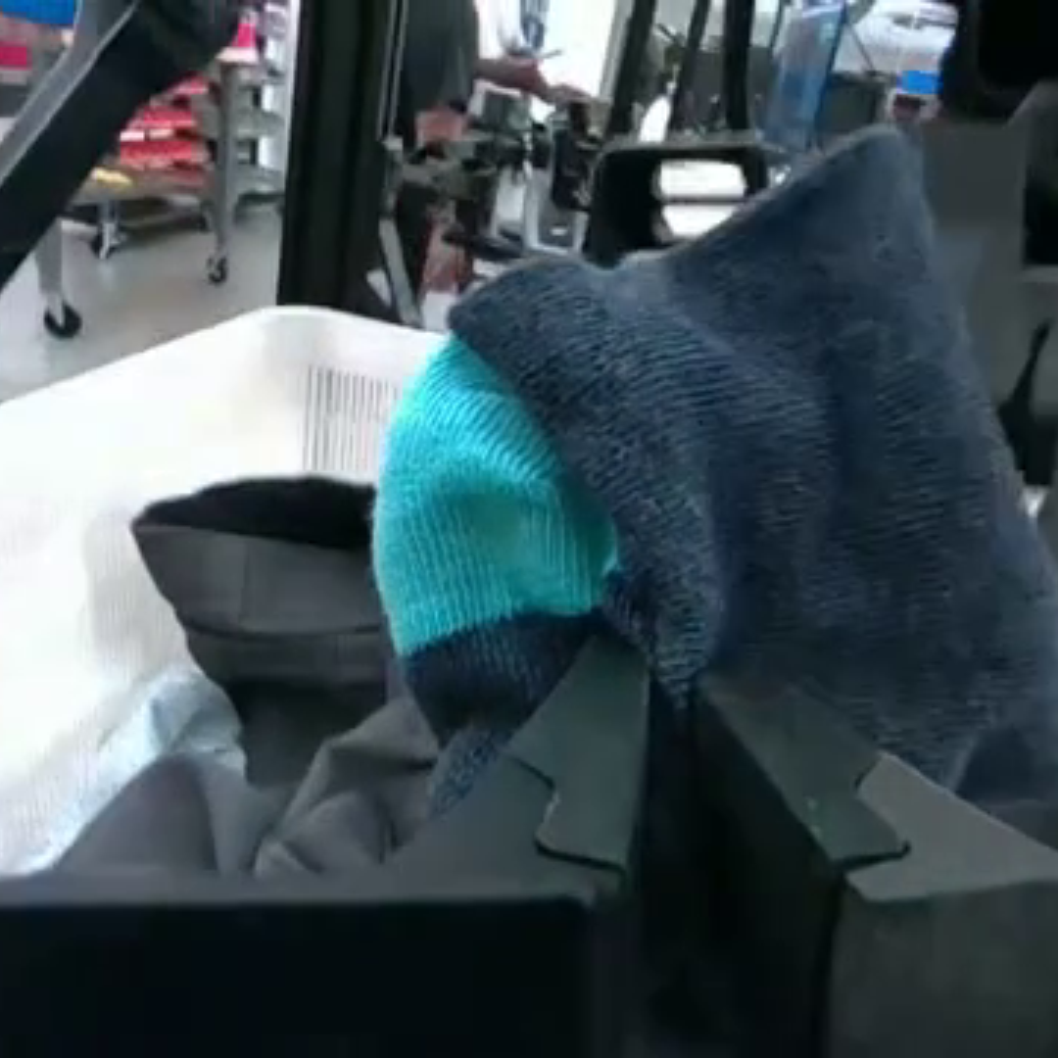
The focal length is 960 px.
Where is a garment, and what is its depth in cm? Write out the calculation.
Location: (700, 471)
Endpoints: (404, 660), (1005, 455)
Size in the image = sqrt((1005 - 404)^2 + (660 - 455)^2) = 635 px
Actual size ≈ 7.2 cm
Depth = focal length * actual size / size in the image = 960 * 7.2 / 635 = 10.9 cm
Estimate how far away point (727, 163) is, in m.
0.189
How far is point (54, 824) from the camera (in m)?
0.299
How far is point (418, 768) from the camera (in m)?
0.259
